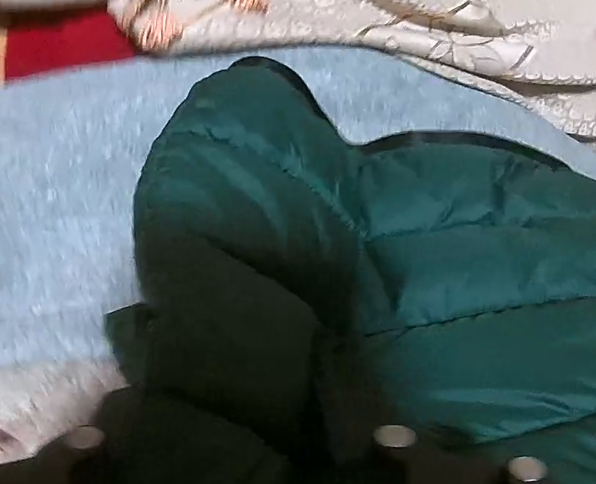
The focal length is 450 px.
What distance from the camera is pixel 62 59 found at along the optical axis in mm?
239

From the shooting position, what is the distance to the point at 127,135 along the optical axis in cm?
20.6

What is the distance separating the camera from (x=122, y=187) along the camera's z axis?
0.20m

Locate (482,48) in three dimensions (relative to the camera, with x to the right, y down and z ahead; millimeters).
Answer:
(129, -130, 270)

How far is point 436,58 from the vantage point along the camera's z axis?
0.863 ft

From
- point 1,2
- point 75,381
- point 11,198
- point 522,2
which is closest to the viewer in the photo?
point 75,381

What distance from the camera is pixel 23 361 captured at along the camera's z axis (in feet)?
0.46

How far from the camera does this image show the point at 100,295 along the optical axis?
0.548ft

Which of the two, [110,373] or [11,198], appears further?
[11,198]

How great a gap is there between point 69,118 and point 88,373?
5.04 inches

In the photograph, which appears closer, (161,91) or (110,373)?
(110,373)

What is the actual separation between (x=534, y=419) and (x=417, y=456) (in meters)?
0.08

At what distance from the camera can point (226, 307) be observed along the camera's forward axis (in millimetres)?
106

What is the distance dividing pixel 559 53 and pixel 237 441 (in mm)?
350

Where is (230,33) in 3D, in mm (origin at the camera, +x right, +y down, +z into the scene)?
(-36, -119, 236)

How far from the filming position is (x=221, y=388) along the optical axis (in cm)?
9.2

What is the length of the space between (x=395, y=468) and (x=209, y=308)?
56 mm

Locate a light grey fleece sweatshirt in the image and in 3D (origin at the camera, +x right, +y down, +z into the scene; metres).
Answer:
(7, 208), at (-0.127, -0.016, 0.169)

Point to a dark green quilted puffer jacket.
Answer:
(534,296)
